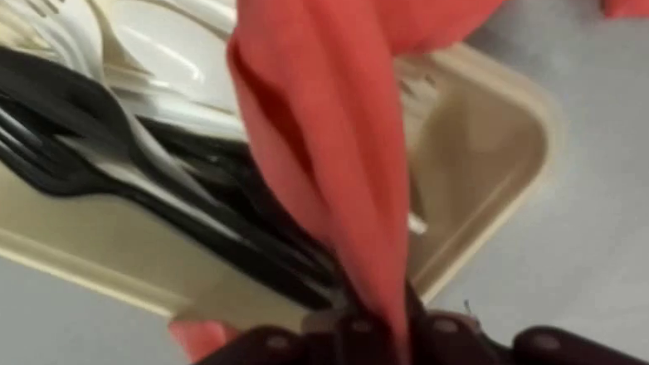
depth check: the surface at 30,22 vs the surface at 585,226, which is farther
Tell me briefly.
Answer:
That's the surface at 585,226.
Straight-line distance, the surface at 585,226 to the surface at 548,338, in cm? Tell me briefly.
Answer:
roughly 20.3 cm
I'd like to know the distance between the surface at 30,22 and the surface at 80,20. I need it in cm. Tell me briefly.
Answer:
Around 2.0 cm.
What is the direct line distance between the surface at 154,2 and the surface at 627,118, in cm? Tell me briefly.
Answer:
Roughly 19.8 cm in a straight line.
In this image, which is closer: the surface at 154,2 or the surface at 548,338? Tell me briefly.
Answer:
the surface at 548,338
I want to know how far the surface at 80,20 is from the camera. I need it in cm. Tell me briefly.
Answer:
Around 22.7 cm.
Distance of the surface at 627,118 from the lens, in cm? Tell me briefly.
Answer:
27.3 cm from the camera.
